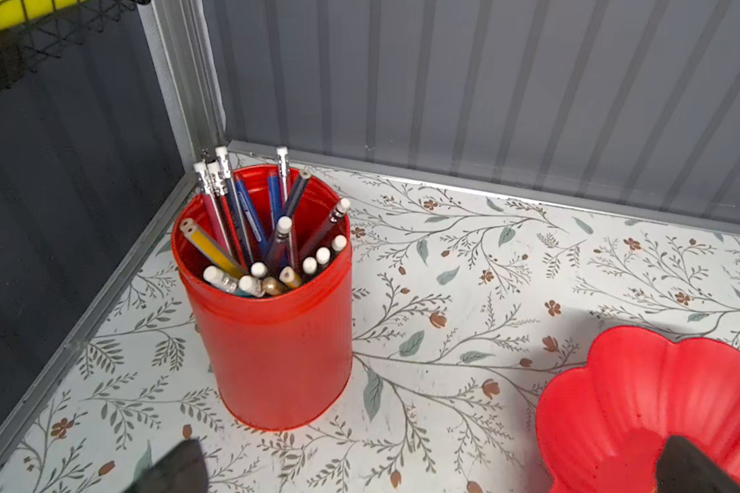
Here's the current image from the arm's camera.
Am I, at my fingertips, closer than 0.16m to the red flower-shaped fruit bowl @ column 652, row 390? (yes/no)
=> No
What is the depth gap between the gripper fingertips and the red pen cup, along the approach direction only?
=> 0.141m
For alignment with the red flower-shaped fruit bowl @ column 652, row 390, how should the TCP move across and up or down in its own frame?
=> Right by 0.187m, down by 0.210m
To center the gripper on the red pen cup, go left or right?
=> Left
